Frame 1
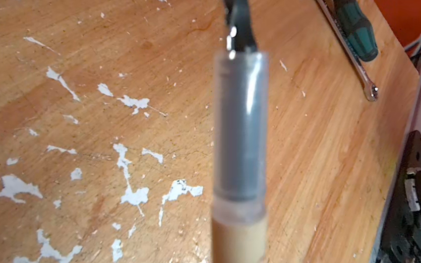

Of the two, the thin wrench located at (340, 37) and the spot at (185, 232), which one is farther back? The thin wrench located at (340, 37) is further.
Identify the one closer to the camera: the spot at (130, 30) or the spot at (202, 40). The spot at (130, 30) is nearer the lens.
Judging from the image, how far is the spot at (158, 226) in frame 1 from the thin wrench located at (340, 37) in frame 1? I'd say 316 mm.
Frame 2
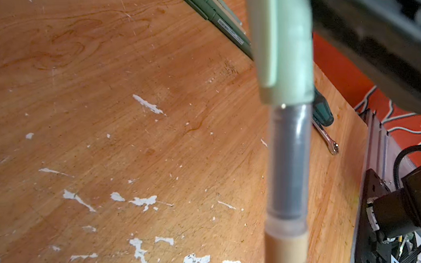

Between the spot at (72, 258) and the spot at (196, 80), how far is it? They're about 205 mm apart.
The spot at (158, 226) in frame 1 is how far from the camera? I'd estimate 206 mm.
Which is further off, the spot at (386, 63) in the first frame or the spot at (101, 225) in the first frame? Probably the spot at (386, 63) in the first frame.
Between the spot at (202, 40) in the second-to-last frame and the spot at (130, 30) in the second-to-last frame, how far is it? It's about 61 mm.
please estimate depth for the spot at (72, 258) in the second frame The depth is 192 mm.
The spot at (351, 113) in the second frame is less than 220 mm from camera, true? no
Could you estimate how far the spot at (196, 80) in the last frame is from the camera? Roughly 332 mm from the viewpoint.
